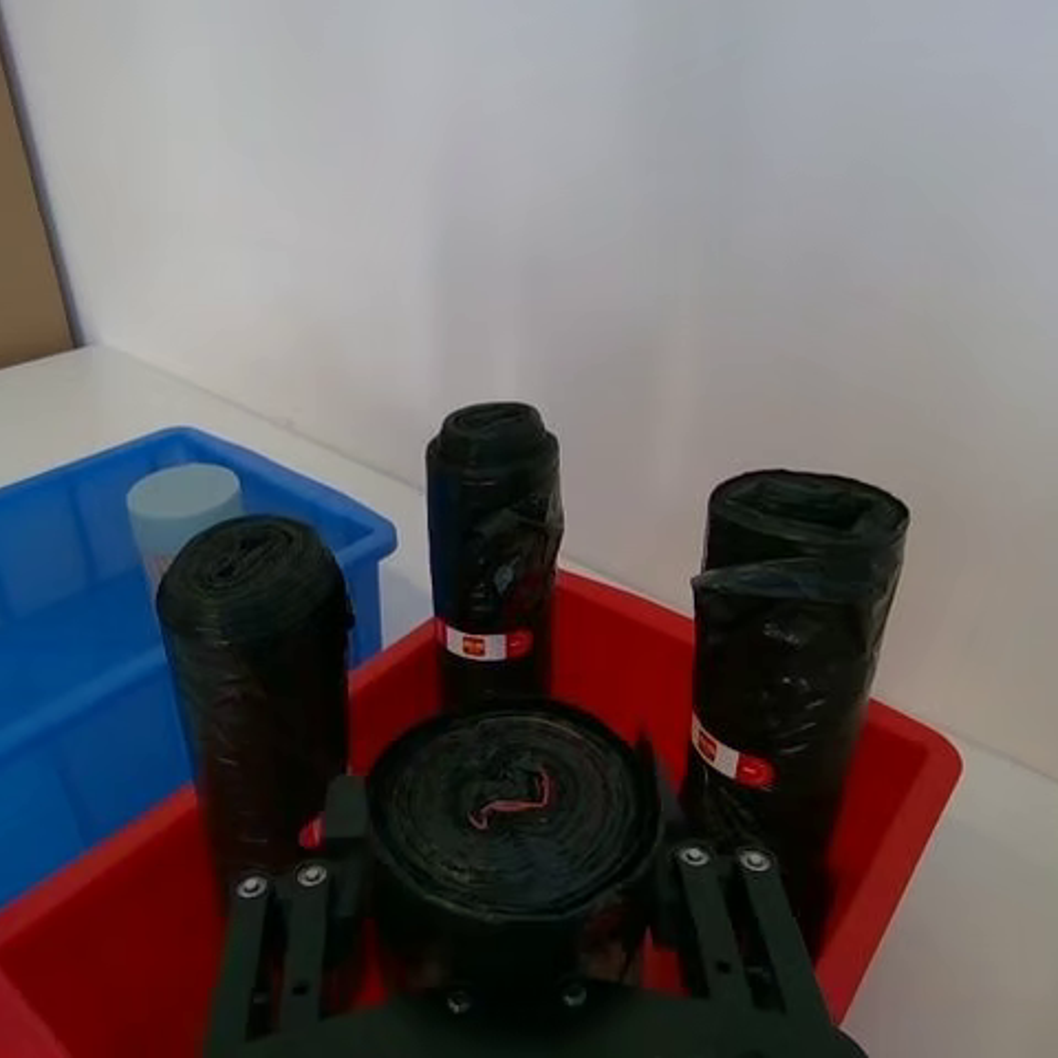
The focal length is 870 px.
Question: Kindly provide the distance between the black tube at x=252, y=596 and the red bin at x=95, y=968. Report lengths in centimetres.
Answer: Close to 13 cm.

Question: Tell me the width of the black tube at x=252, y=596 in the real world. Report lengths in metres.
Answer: Roughly 0.04 m.

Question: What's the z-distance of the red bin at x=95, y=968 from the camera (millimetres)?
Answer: The camera is 235 mm from the red bin at x=95, y=968.

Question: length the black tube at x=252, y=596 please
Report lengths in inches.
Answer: I'd put the black tube at x=252, y=596 at 3 in.

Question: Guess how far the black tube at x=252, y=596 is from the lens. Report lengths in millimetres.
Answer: The depth is 185 mm.

